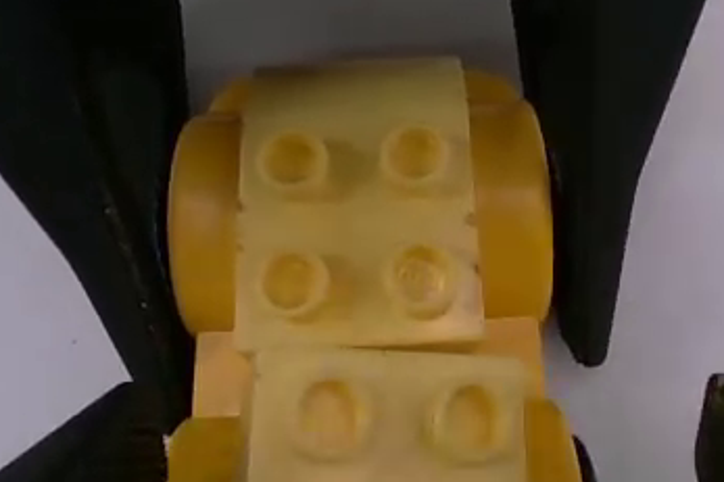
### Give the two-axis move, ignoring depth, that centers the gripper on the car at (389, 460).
You point straight at the car at (389, 460) after moving 0.4cm left and 0.3cm down.

